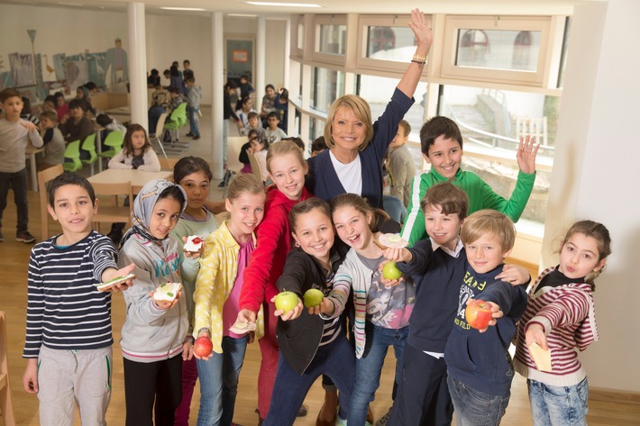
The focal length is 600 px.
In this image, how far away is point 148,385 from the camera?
249cm

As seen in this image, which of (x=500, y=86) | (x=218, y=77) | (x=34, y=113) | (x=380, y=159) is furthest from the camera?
(x=34, y=113)

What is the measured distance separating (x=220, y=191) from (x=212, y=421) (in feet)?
20.8

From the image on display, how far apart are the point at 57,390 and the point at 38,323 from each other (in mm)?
278

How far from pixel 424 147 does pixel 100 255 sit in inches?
61.3

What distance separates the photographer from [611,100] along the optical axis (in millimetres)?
3264

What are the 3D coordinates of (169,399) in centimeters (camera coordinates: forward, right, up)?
(263, -66, -82)

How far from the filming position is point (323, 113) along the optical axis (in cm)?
880

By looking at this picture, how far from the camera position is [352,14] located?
7.34 meters

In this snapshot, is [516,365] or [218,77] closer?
[516,365]

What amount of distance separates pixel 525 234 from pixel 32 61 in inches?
402

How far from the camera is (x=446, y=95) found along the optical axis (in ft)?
21.3

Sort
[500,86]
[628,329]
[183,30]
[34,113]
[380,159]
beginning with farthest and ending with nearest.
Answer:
[183,30] > [34,113] > [500,86] > [628,329] > [380,159]

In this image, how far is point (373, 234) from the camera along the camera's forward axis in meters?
2.65

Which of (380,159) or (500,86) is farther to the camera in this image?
(500,86)

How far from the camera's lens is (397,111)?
9.98 feet

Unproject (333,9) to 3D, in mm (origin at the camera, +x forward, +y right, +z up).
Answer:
(6691, 146, 2268)

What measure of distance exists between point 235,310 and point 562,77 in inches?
167

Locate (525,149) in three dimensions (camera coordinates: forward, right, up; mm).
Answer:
(2795, 954, 293)

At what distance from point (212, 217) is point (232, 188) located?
0.49 m

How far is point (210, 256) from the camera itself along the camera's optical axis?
8.30 feet

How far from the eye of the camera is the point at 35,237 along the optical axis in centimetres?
629

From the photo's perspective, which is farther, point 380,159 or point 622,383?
point 622,383
